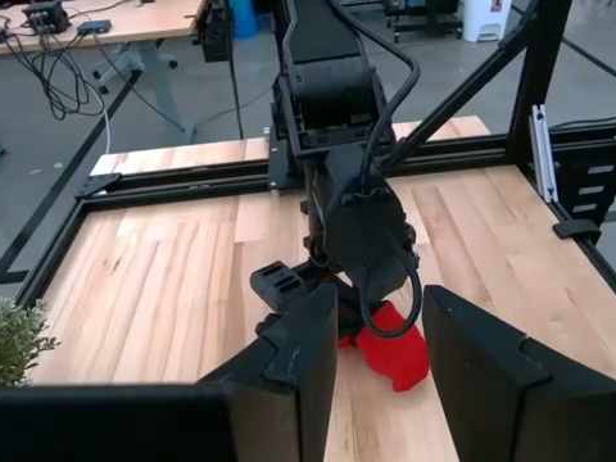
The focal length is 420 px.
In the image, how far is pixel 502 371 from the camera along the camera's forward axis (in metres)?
0.060

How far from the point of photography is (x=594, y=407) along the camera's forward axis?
0.041 metres

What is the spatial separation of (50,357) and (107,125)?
9.013 feet

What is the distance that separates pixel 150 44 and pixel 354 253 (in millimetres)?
2571

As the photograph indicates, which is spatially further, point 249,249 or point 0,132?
point 0,132

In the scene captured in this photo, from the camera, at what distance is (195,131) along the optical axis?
2.798 m

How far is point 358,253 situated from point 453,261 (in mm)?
291

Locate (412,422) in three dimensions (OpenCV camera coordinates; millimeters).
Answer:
(102, 187, 393)

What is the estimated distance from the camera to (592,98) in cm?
264.5

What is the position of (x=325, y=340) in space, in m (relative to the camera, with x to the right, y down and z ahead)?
(0.004, 0.021, 0.081)

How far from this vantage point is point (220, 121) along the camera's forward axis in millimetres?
2898

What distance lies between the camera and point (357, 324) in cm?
42.3

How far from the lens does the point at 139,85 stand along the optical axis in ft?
11.154

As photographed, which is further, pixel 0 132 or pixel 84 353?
pixel 0 132

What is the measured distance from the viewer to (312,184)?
1.062ft

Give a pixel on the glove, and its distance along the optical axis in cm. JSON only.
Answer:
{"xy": [395, 358], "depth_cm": 40.3}

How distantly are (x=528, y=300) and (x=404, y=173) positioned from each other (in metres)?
0.304

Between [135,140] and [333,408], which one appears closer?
[333,408]
